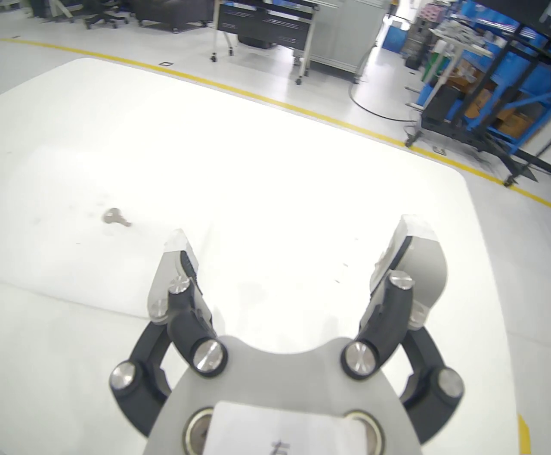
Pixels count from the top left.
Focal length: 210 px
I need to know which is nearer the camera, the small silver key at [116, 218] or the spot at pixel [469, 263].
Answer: The nearer one is the small silver key at [116, 218].
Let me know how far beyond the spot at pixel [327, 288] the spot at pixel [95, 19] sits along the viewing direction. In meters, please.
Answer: 2.67 m more distance.
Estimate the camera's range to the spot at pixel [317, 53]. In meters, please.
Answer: Roughly 2.47 m.
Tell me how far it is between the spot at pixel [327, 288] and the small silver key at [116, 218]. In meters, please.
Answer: Roughly 0.27 m.
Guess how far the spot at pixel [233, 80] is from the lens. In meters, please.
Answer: The spot at pixel [233, 80] sits about 2.18 m away.
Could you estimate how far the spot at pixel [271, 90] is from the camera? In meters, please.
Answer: Looks like 2.16 m.
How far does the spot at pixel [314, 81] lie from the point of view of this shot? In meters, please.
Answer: Estimated at 2.46 m.
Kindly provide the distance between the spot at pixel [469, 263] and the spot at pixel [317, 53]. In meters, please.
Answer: I get 3.06 m.
